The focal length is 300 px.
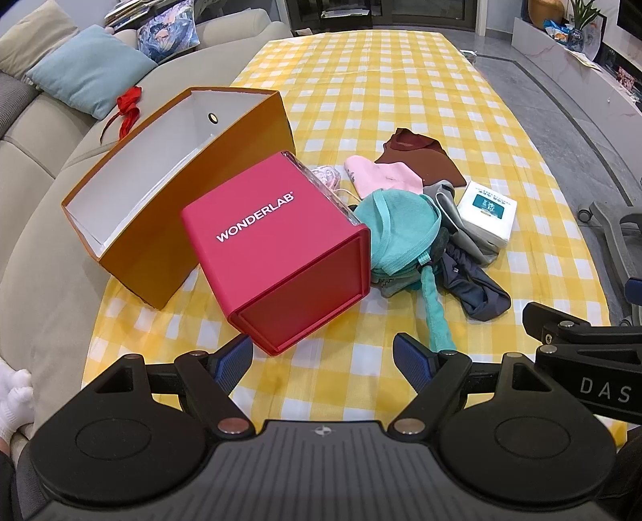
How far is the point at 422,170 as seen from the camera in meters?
0.379

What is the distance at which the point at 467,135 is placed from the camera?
16.49 inches

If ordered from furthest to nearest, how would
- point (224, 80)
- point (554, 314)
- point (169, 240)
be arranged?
point (224, 80)
point (169, 240)
point (554, 314)

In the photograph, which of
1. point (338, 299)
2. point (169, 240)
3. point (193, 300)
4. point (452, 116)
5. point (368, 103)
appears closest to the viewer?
point (338, 299)

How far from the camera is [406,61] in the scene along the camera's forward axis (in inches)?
23.31

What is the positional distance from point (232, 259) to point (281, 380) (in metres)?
0.131

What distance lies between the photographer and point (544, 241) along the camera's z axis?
11.99 inches

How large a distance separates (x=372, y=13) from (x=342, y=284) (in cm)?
279.3

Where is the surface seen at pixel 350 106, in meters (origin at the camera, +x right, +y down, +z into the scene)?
(0.052, -0.298, 0.494)

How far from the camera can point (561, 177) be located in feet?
2.836

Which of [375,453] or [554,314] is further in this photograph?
[554,314]

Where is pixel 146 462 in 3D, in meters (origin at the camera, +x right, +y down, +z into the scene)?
(-0.034, 0.038, 0.042)

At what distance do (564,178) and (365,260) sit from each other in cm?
116.9

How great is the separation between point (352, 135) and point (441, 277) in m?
0.279

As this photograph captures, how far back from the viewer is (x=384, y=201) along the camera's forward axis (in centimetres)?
28.9

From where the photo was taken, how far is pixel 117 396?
2.38 inches

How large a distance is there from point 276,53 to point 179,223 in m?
0.725

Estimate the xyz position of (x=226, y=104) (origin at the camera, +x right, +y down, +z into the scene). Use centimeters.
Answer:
(-15.4, -26.2, 41.2)

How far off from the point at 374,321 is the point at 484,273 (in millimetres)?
130

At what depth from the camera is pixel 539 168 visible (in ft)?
1.205

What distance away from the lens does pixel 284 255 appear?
20.4 centimetres

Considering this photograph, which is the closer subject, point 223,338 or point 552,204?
point 223,338

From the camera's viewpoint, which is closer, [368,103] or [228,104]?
[228,104]
